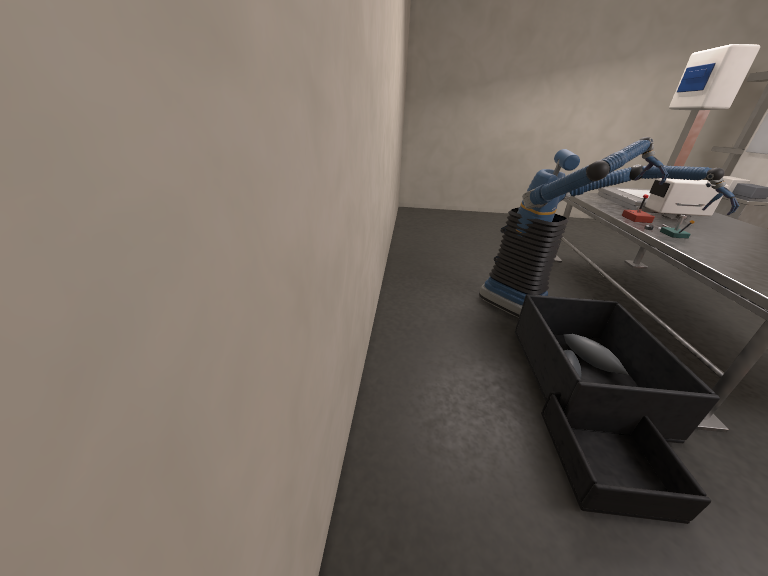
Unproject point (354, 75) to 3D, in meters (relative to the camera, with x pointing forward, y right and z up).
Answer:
(1.138, -0.108, 0.781)

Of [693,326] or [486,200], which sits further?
[486,200]

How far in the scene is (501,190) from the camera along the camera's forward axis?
18.874 ft

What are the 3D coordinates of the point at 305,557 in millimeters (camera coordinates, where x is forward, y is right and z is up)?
(984, -249, -856)

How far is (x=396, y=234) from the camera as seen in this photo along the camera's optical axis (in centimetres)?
466.4

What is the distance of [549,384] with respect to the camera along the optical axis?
1.948 m

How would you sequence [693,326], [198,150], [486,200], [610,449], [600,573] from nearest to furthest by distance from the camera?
1. [198,150]
2. [600,573]
3. [610,449]
4. [693,326]
5. [486,200]

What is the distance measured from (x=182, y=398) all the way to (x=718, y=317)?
4.308 metres

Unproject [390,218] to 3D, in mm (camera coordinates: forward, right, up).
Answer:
(3894, 82, 874)

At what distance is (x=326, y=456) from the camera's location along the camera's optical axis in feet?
3.873

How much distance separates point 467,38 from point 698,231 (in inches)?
166.74

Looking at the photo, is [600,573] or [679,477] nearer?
[600,573]

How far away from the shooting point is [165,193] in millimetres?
309

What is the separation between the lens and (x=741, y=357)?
1.682 m

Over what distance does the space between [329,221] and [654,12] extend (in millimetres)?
6457

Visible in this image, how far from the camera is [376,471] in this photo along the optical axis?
5.140 ft

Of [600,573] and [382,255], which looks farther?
[382,255]

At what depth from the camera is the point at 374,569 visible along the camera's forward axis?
123.0cm

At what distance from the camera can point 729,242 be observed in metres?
2.268

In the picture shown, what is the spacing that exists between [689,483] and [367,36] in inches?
96.25

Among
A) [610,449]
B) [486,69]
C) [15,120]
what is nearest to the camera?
[15,120]

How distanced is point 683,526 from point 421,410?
4.182 ft

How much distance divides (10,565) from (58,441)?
0.075 metres
